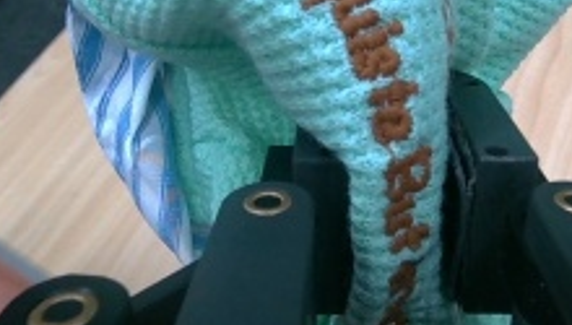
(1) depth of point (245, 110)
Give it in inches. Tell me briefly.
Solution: The depth of point (245, 110) is 3.9 in.
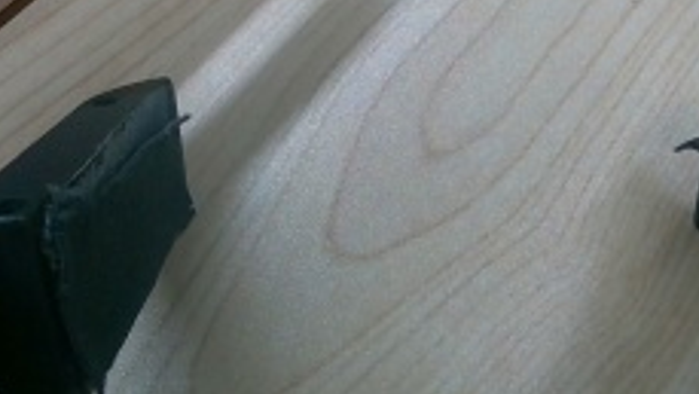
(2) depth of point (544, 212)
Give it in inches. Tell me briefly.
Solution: The depth of point (544, 212) is 4.0 in.
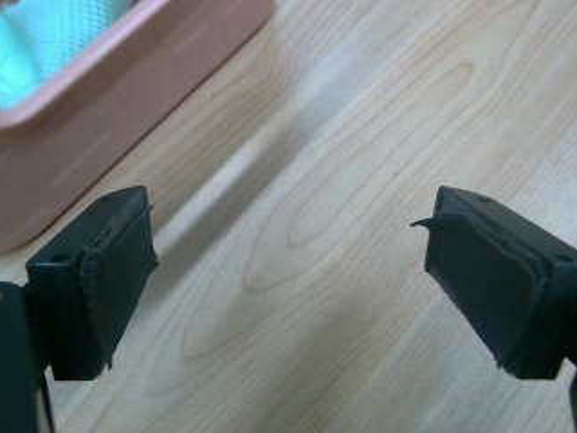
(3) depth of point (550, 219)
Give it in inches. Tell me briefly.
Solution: The depth of point (550, 219) is 5.6 in.
